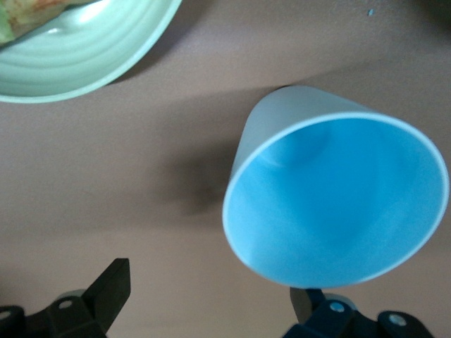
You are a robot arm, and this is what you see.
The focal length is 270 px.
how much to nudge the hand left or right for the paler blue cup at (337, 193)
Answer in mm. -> right 70
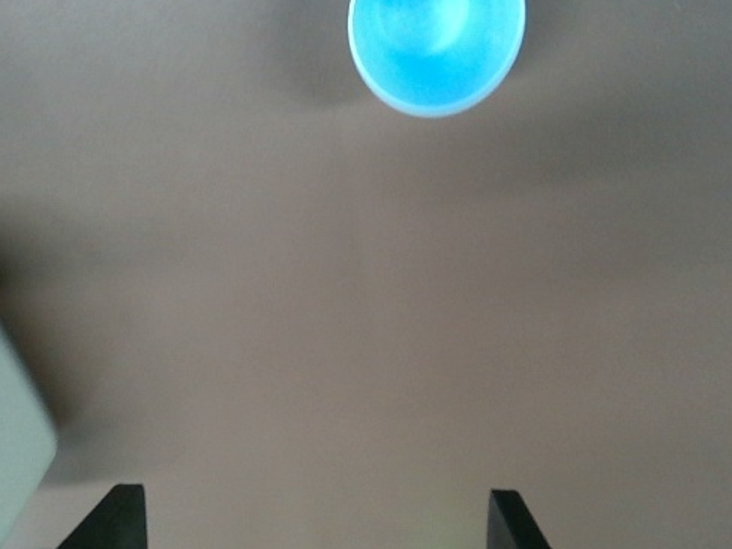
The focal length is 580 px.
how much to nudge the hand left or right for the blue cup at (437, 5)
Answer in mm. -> right 56
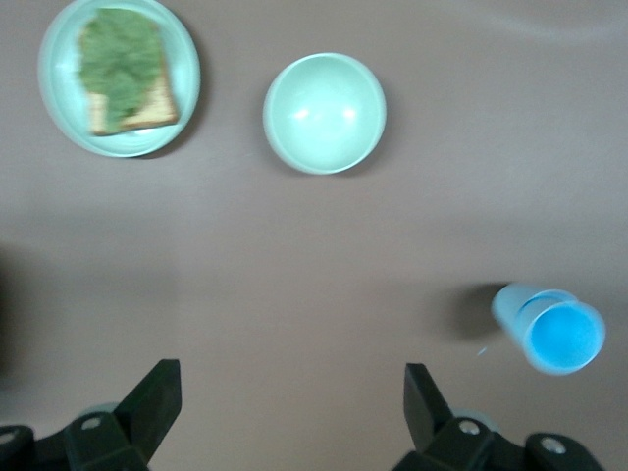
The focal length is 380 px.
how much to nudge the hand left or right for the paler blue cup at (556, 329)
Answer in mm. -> right 289
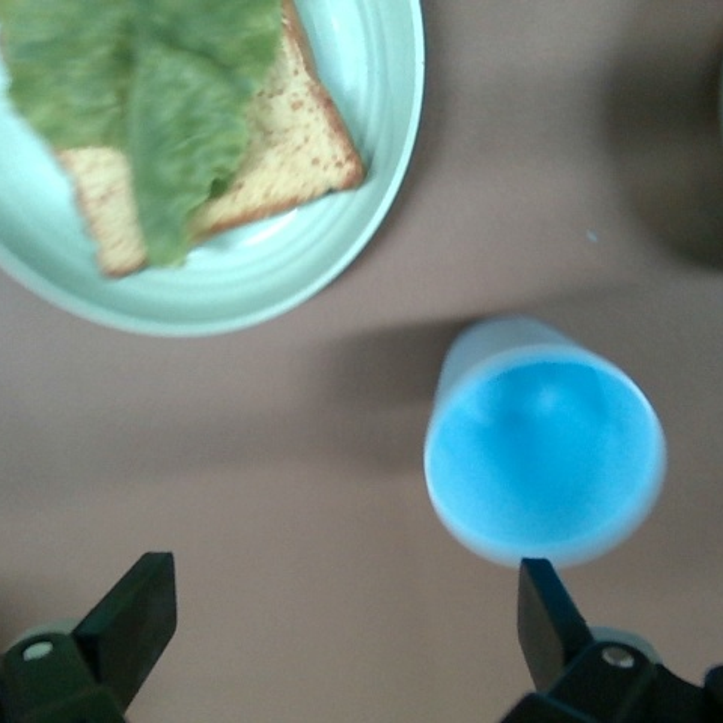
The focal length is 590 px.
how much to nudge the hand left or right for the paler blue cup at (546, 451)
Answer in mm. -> right 82
